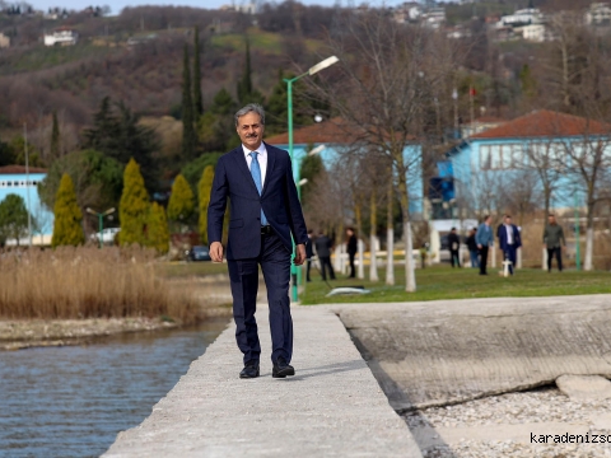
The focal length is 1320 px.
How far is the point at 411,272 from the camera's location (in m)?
29.9

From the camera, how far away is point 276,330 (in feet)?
35.7

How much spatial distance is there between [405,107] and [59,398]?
1407 cm

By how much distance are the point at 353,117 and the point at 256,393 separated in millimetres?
22086

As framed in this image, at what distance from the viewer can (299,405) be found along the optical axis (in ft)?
30.9

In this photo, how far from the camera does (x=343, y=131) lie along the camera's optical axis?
33031mm

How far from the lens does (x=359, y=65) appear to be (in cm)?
3526

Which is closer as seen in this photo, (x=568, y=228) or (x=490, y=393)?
(x=490, y=393)

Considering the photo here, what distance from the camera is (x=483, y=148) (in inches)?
2987

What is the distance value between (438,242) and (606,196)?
51.6 ft

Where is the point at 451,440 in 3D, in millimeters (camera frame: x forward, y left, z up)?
(12308, -1359, -1977)

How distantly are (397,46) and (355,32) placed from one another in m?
1.74

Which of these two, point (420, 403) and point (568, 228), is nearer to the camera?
point (420, 403)

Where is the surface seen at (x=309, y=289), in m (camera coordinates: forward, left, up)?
(36.98, -0.12, -1.70)

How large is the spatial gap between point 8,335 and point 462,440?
2221 cm

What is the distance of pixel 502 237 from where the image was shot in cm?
3604

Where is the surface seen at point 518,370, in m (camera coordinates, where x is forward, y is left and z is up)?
(17.01, -2.74, -1.83)

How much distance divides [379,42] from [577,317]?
16.9 meters

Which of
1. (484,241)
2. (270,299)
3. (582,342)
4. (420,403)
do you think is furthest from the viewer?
(484,241)

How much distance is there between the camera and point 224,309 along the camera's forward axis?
1564 inches

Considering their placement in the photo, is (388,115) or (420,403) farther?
(388,115)

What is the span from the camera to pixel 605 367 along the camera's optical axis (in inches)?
675

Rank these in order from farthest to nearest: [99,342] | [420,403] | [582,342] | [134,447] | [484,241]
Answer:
[484,241]
[99,342]
[582,342]
[420,403]
[134,447]
